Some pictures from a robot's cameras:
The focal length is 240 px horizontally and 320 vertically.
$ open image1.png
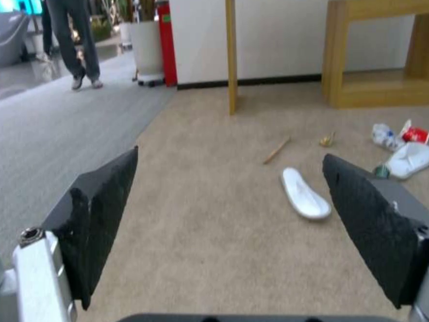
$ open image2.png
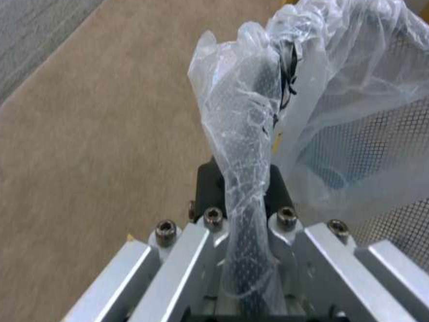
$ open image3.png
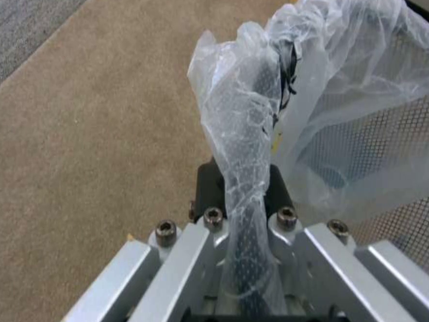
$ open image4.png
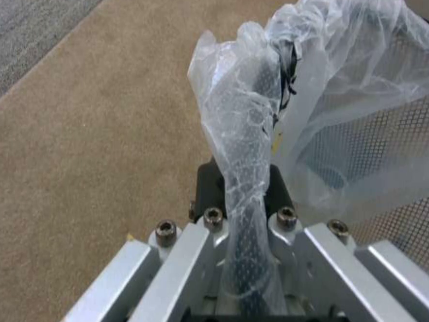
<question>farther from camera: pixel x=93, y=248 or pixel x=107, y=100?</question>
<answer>pixel x=107, y=100</answer>
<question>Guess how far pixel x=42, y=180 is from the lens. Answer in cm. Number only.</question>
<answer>38.9</answer>
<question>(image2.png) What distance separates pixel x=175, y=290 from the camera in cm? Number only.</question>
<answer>6.8</answer>
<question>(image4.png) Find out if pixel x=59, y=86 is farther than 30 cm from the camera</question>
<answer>Yes</answer>
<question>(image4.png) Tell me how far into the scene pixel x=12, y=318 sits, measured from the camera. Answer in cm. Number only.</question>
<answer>30.4</answer>
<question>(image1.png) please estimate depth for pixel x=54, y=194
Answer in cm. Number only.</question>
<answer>105.1</answer>
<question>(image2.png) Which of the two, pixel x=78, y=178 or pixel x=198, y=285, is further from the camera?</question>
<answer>pixel x=78, y=178</answer>
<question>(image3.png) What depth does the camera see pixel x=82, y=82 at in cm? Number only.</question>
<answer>49.2</answer>
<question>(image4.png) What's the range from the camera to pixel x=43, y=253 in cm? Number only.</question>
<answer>34.5</answer>
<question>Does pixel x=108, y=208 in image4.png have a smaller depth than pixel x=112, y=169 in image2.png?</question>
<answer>Yes</answer>
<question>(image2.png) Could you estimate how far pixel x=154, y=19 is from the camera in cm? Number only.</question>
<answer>71.9</answer>
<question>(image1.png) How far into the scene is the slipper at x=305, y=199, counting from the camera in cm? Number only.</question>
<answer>79.6</answer>
